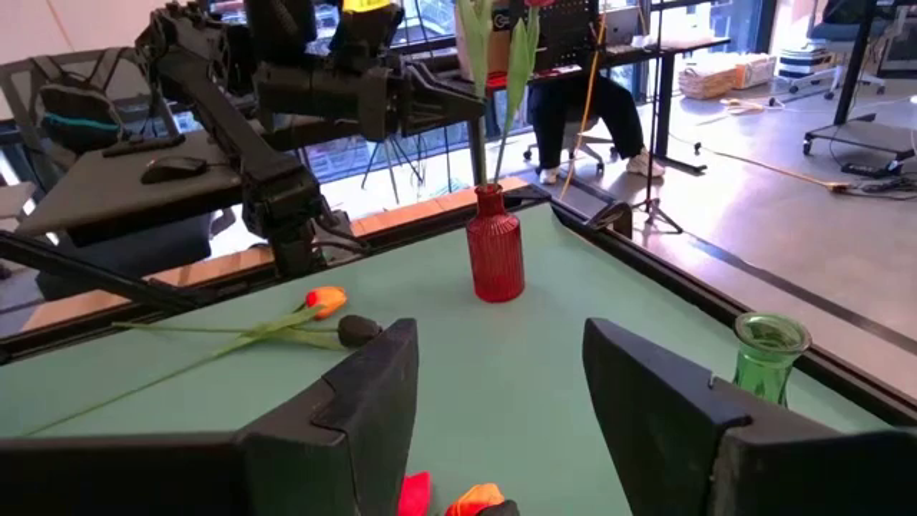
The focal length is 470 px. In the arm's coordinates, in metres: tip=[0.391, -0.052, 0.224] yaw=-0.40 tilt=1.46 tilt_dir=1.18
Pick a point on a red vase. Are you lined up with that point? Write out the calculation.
Red vase: pixel (495, 231)
Going straight down, the gripper lands: below the picture
Error right in the picture ~ 0.001 m
Error up in the picture ~ 0.359 m
Picture right, in the arm's axes = (cos(yaw), sin(yaw)) = (cos(-0.40), sin(-0.40)) = (0.921, -0.389)
Picture up, in the arm's axes = (-sin(yaw), cos(yaw)) = (0.389, 0.921)
Move = error right * picture right + error up * picture up = 0.001 * (0.921, -0.389) + 0.359 * (0.389, 0.921) = (0.141, 0.330) m
Goal = tip + move = (0.391, -0.052) + (0.141, 0.330) = (0.532, 0.278) m
Length of the move = sqrt(0.141**2 + 0.330**2) = 0.359 m
Lined up (within 0.02 m)? 0.359 >= 0.02, so no
